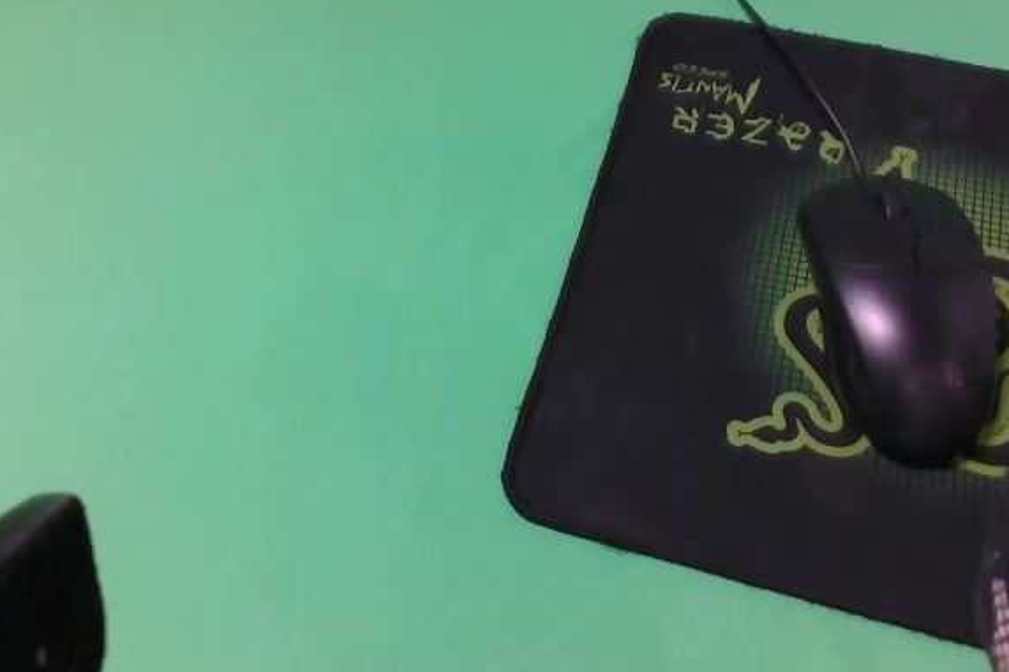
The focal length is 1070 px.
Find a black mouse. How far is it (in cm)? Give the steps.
Position in the image: (896, 254)
Opposite edges: (879, 177), (942, 465)
Span in the image = √((942 − 879)² + (465 − 177)²) = 295 px
Physical span ≈ 11.0 cm
Distance from the camera = focal length × physical span / span in the image = 1070 × 11.0 / 295 = 39.9 cm
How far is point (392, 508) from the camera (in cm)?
36.8
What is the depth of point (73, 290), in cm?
42.0
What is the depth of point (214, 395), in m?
0.39
